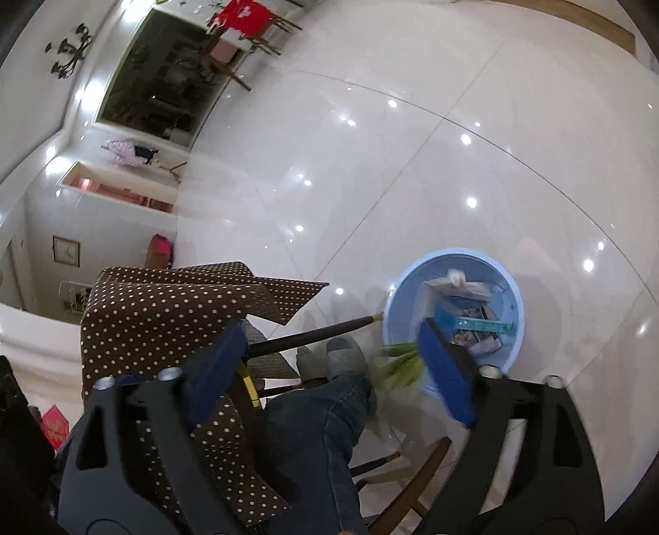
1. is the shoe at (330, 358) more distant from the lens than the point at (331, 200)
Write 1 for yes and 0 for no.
0
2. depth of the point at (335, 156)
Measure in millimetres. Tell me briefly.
The distance from the camera to the point at (335, 156) is 1051 mm.
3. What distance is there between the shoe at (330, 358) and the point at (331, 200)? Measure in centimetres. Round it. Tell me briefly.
As the crow flies, the shoe at (330, 358) to the point at (331, 200) is 61 cm.
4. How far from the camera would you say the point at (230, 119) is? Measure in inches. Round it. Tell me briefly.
The point at (230, 119) lies at roughly 96 in from the camera.
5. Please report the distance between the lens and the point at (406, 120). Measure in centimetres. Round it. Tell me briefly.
The distance between the lens and the point at (406, 120) is 82 cm.
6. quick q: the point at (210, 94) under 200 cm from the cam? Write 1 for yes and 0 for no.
0
